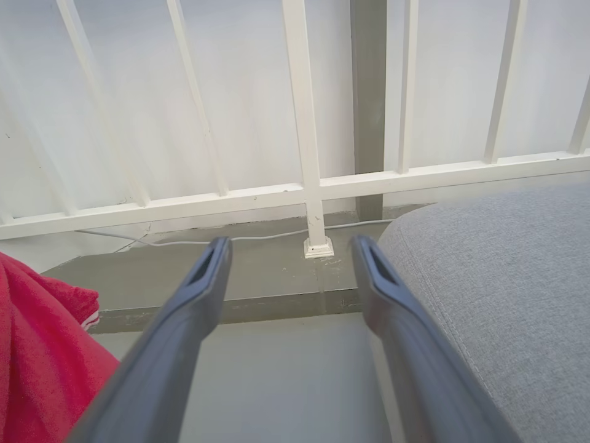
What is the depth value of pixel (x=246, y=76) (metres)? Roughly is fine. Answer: roughly 0.78 metres
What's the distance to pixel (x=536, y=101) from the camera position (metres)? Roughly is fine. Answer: roughly 0.83 metres
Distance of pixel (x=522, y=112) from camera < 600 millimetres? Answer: no
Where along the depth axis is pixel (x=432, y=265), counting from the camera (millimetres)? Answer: roughly 314 millimetres
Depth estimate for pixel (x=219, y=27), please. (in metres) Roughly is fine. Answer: roughly 0.72 metres
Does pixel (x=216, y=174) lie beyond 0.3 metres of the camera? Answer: yes
